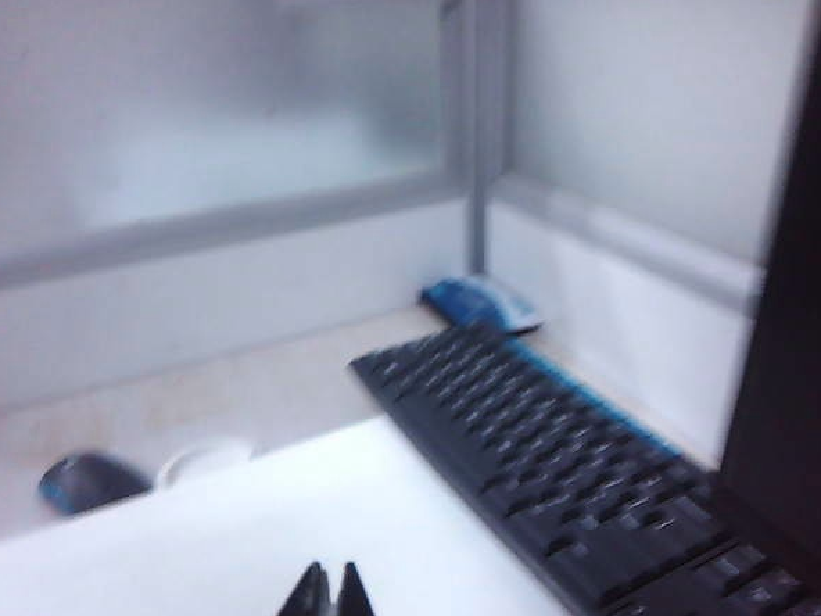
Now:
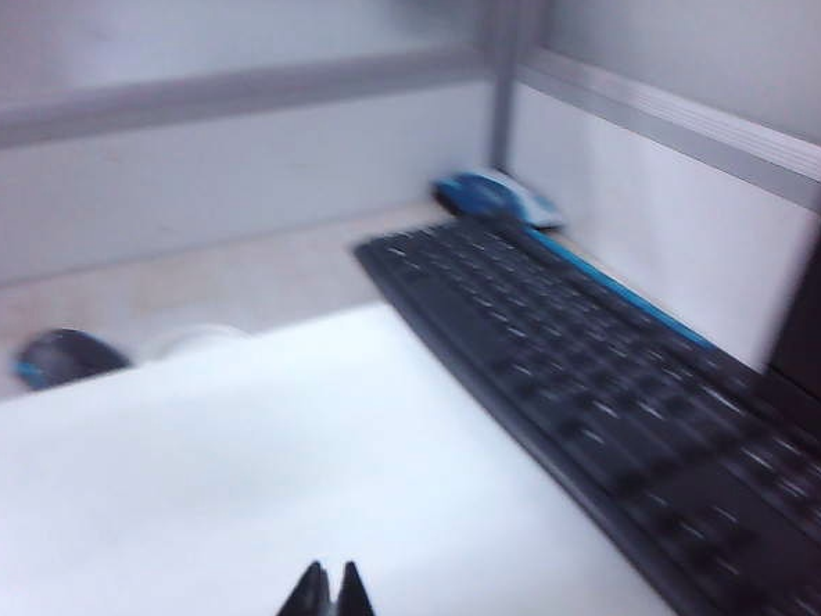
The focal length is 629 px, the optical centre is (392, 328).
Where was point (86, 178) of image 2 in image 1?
[102, 306]
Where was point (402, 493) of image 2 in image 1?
[413, 609]
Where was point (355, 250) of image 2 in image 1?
[352, 362]
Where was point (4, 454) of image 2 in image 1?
[44, 588]
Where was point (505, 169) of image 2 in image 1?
[485, 272]
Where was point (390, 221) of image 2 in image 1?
[381, 325]
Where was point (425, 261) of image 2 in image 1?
[414, 374]
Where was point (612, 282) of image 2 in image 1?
[588, 390]
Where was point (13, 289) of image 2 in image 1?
[30, 411]
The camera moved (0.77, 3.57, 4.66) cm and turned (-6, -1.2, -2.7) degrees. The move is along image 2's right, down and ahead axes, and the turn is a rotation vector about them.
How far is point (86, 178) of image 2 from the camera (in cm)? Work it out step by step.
Same point in image 1: (102, 306)
Lens distortion: small
Corrected for the turn = (102, 306) rotated by (6, 1.2, 2.7) degrees = (118, 227)
Parallax in y = 227 − 178 = 49 px
Pixels from centre = 227 − 328 = -101 px
Depth = (focal length × move down − pixels from centre × move ahead) / parallax = (629 × 3.57 − (-101) × 4.66) / 49 = (2245.53 − (-470.66)) / 49 = 2716.19 / 49 = 55.4 cm
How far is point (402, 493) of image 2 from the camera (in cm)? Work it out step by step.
Same point in image 1: (413, 609)
Lens distortion: small
Corrected for the turn = (413, 609) rotated by (6, 1.2, 2.7) degrees = (414, 534)
Parallax in y = 534 − 493 = 41 px
Pixels from centre = 534 − 328 = 206 px
Depth = (focal length × move down − pixels from centre × move ahead) / parallax = (629 × 3.57 − 206 × 4.66) / 41 = (2245.53 − 959.96) / 41 = 1285.57 / 41 = 31.4 cm
